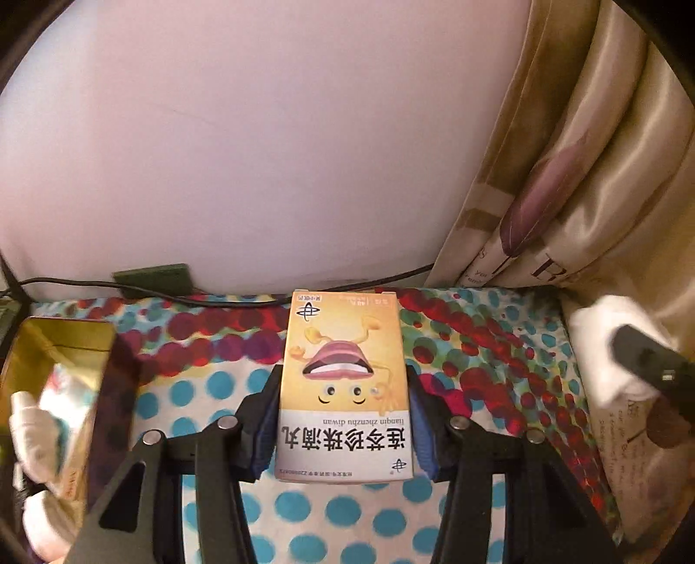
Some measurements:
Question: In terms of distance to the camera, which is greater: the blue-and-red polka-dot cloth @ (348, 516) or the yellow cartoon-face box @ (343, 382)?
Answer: The blue-and-red polka-dot cloth lies farther out.

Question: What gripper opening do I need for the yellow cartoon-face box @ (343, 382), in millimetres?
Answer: Something like 52 mm.

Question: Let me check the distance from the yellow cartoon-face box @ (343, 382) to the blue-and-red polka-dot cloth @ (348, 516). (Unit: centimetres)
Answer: roughly 11.7 cm

